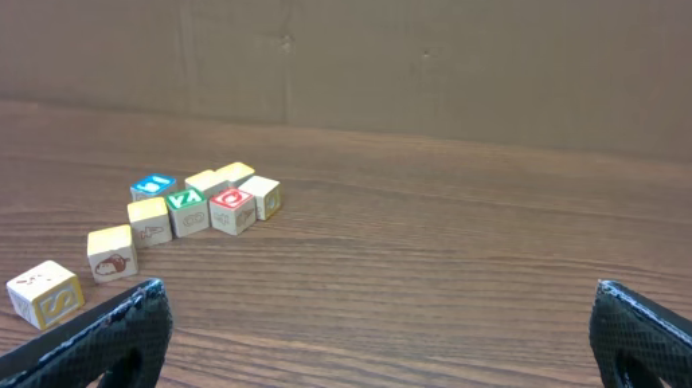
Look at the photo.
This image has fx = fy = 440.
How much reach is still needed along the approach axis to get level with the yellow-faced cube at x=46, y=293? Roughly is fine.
approx. 15 cm
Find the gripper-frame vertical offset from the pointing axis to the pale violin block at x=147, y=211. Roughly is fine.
down by 14 cm
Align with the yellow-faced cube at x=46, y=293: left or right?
left
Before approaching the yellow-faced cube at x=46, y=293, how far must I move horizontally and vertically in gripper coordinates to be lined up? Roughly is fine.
left by 23 cm, down by 14 cm
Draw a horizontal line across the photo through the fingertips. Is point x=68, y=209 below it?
no
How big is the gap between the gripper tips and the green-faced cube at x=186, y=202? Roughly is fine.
approx. 35 cm
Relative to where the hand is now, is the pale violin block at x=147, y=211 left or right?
left
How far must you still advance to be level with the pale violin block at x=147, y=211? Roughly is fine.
approx. 25 cm
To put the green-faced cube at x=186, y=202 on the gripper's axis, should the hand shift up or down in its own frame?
down
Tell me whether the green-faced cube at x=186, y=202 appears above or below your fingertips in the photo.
above
